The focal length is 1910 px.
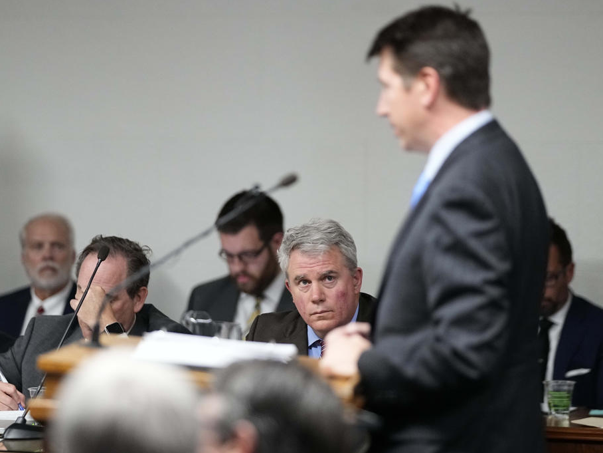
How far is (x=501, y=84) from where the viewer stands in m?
10.6

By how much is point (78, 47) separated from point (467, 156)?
8.13 m

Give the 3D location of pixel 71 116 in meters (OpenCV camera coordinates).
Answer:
(-1.37, -0.65, 11.37)

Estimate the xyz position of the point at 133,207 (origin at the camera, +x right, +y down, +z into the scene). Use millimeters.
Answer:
(-999, -110, 11360)

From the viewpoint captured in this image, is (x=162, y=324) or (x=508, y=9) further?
(x=508, y=9)

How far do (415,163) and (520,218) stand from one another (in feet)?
24.3

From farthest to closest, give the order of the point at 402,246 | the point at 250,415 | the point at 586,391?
the point at 586,391 → the point at 402,246 → the point at 250,415

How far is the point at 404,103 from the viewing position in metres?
3.52

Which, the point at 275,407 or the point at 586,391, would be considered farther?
the point at 586,391

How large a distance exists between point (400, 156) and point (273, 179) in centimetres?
75

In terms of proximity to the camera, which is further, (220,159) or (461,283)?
(220,159)

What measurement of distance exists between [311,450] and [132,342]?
1.12m

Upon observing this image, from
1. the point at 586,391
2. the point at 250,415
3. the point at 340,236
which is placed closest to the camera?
the point at 250,415

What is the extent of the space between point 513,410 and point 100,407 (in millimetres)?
1122

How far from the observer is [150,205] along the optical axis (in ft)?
37.2

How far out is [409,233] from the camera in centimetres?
345

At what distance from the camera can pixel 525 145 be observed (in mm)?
10578

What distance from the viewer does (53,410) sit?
3.68m

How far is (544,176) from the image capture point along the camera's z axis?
417 inches

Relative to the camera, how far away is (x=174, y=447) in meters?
2.48

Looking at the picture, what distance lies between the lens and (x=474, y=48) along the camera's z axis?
3.50 metres

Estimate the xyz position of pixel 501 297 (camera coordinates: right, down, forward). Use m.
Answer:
(0.34, 0.12, 3.22)

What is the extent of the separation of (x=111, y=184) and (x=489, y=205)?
8.21m
